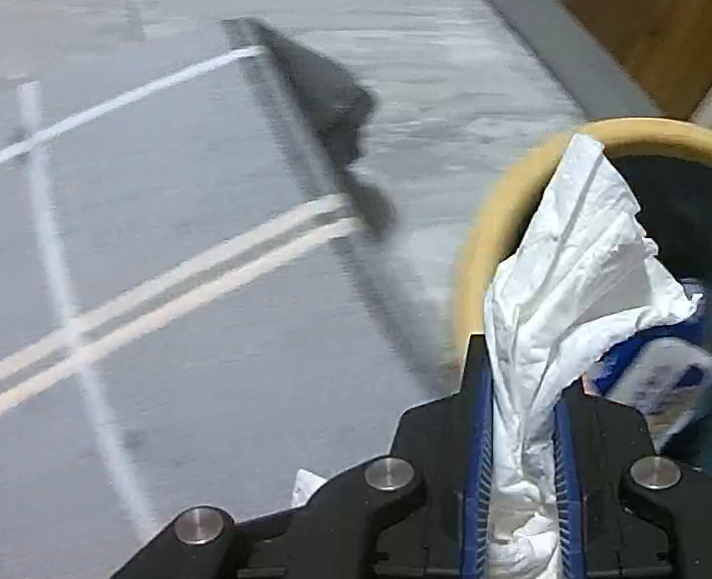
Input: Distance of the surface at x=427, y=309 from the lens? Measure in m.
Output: 0.539
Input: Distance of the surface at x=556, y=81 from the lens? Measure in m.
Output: 0.675
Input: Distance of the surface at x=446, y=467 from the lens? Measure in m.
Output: 0.085
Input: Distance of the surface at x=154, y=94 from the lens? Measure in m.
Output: 0.322
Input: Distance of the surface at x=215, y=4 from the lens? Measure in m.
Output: 0.699
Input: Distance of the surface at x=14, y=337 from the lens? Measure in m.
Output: 0.258
